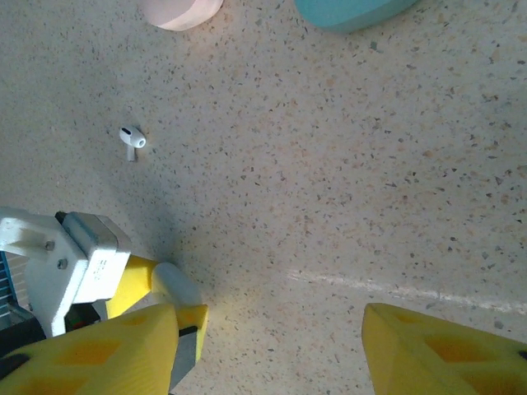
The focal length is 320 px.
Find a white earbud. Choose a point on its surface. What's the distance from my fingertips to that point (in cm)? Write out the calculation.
Where the fingertips would meet: at (269, 320), depth: about 9.3 cm
White earbud: at (132, 137), depth: about 26.8 cm
Forward = object depth - fingertip depth = 26.8 - 9.3 = 17.5 cm
Right of the fingertips: about -11.1 cm
Down from the fingertips: about -8.7 cm
Straight-line distance = sqrt(forward^2 + right^2 + down^2) = sqrt(17.5^2 + (-11.1)^2 + (-8.7)^2) = 22.5 cm
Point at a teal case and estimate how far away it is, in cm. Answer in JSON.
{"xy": [333, 16], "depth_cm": 13.9}
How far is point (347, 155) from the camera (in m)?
0.173
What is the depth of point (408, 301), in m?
0.171
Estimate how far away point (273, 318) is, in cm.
23.1
